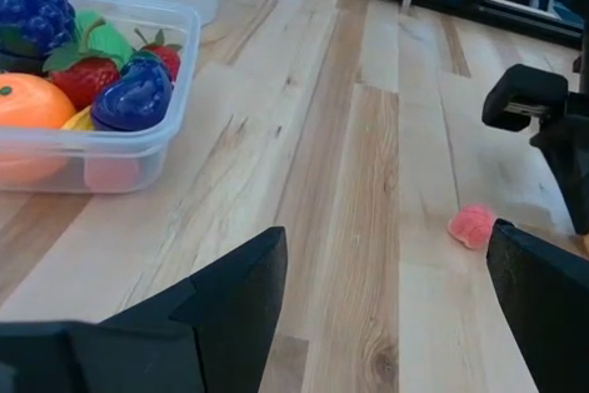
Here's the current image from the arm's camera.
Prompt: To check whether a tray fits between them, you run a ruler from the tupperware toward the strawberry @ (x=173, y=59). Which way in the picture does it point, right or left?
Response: right

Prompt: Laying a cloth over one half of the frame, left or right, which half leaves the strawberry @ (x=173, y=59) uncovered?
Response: right

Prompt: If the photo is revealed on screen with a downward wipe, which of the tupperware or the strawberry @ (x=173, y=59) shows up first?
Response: the strawberry

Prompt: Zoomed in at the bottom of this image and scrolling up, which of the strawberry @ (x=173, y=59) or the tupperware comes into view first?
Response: the tupperware

